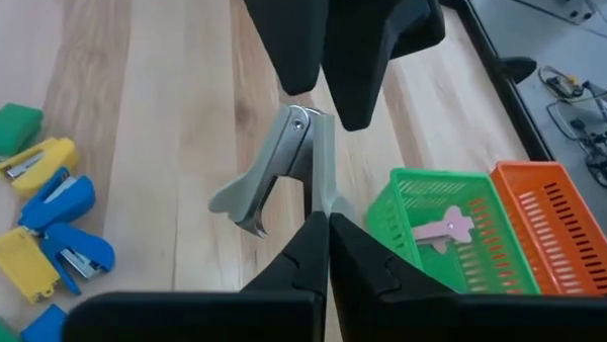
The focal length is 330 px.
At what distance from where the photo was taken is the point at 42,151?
0.634 feet

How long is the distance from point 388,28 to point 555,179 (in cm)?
31.5

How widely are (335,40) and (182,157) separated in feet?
0.475

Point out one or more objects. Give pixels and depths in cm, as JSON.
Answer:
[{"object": "silver staple remover", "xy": [275, 173], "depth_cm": 12.5}]

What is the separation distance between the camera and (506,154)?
0.432 metres

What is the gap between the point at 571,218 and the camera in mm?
347

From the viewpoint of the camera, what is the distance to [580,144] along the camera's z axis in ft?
8.387

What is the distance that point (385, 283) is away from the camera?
2.46 inches

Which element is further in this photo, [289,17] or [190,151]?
[190,151]

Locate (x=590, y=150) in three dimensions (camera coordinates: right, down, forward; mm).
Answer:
(2191, -159, 2543)

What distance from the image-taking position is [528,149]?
1.486 ft

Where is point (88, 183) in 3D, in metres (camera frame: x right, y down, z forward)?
(-0.130, 0.008, 0.195)

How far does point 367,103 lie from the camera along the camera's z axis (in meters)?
0.146

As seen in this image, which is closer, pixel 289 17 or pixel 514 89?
pixel 289 17

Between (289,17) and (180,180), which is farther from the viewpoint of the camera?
(180,180)

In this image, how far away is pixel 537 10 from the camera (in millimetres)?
3590

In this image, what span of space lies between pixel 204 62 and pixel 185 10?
0.065m

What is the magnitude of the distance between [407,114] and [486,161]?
119 mm
